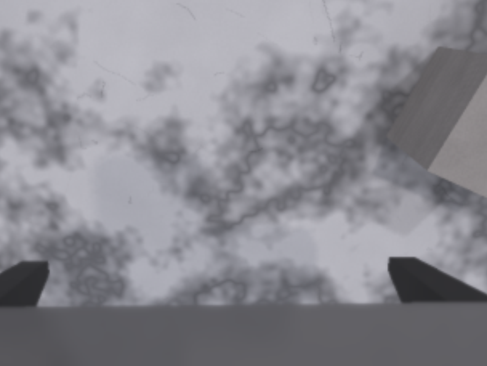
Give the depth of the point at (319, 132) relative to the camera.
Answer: approx. 20.0 cm
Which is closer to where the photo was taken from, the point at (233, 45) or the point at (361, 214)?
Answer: the point at (233, 45)
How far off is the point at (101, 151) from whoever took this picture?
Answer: approx. 20.1 cm
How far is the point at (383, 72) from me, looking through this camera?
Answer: approx. 19.1 cm
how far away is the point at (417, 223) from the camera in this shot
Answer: approx. 21.8 cm
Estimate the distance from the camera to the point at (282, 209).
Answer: approx. 21.4 cm
